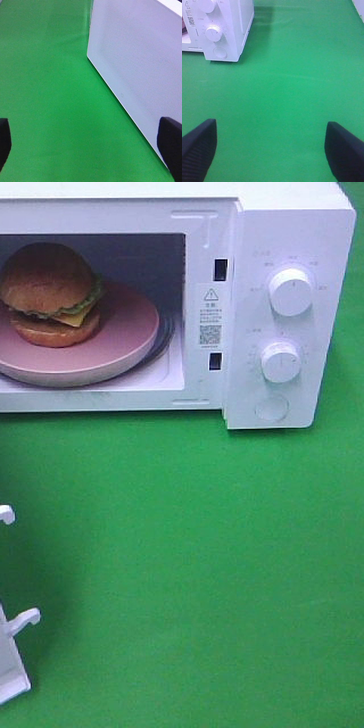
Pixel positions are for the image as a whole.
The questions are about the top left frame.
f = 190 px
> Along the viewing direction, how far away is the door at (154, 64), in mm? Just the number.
317
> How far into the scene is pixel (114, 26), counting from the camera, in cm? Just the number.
38
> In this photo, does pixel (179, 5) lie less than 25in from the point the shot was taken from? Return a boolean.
True
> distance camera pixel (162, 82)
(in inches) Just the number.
12
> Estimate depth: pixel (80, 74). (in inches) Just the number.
20
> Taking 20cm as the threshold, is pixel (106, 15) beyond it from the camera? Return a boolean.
True
